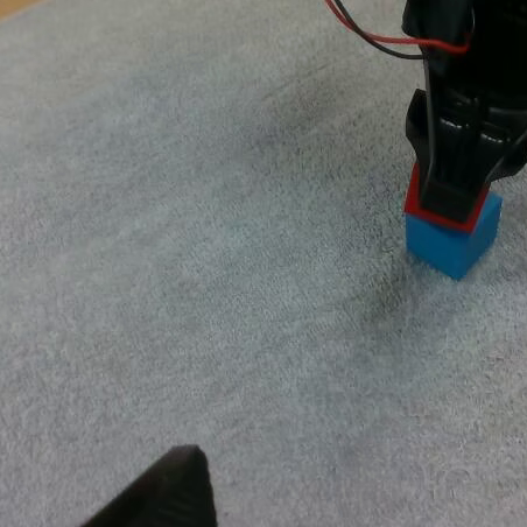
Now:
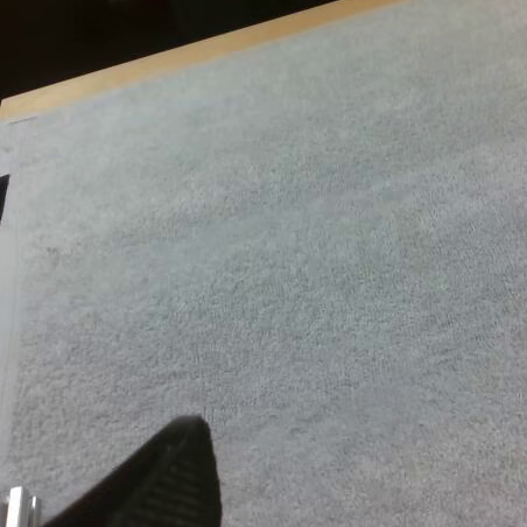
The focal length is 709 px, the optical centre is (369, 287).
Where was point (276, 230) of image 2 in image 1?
[19, 304]
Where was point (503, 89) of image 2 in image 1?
[241, 86]
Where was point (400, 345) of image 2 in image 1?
[188, 425]
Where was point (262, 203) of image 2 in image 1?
out of view
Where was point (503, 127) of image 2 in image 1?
[249, 137]
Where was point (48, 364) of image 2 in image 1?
out of view
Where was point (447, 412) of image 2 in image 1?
[249, 492]
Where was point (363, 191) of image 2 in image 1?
[111, 238]
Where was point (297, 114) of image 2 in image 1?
[12, 143]
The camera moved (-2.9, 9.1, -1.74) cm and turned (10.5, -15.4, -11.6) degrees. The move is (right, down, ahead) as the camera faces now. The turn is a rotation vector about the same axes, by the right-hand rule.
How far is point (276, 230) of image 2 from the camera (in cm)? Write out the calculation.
In image 1: (19, 304)
Lens distortion: small
With the camera's turn undone = (19, 304) rotated by (-10.5, 15.4, 11.6) degrees = (220, 381)
Shift in y = 381 − 230 = 151 px
Pixels from centre = 381 − 287 = 94 px
Depth = (focal length × move down − pixels from centre × move ahead) ÷ shift = (709 × 9.1 − 94 × (-1.74)) ÷ 151 = (6451.9 − (-163.56)) ÷ 151 = 6615.46 ÷ 151 = 43.8 cm
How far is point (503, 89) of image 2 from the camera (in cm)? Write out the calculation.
In image 1: (241, 86)
Lens distortion: small
With the camera's turn undone = (241, 86) rotated by (-10.5, 15.4, 11.6) degrees = (462, 220)
Shift in y = 220 − 89 = 131 px
Pixels from centre = 220 − 287 = -67 px
Depth = (focal length × move down − pixels from centre × move ahead) ÷ shift = (709 × 9.1 − (-67) × (-1.74)) ÷ 131 = (6451.9 − 116.58) ÷ 131 = 6335.32 ÷ 131 = 48.4 cm
